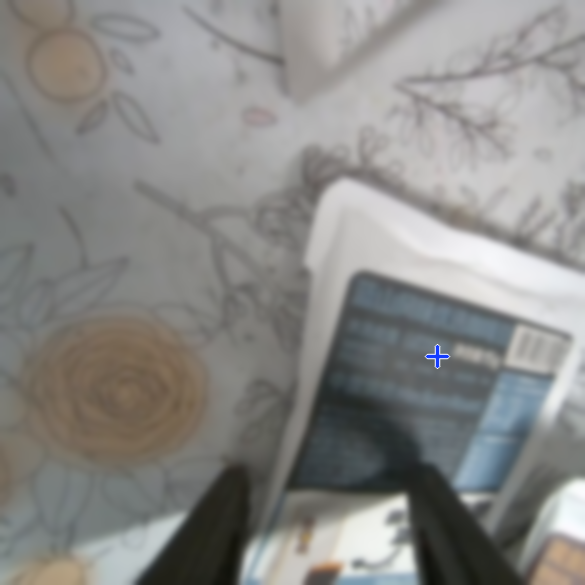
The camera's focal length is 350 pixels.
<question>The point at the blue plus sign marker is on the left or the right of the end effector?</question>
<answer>Right!</answer>
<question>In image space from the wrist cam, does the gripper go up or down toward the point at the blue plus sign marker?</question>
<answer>The gripper should go up.</answer>
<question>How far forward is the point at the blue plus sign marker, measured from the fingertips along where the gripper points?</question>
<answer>About 0.4 inches, forward only.</answer>
